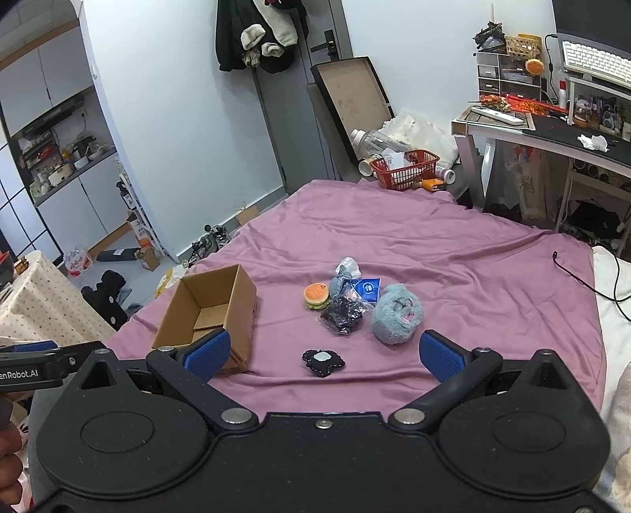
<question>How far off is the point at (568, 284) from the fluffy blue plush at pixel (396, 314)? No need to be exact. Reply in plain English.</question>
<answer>Approximately 14 inches.</answer>
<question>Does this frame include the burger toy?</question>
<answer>Yes.</answer>
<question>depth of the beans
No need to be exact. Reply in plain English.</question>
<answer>I don't see the beans anywhere in the frame.</answer>
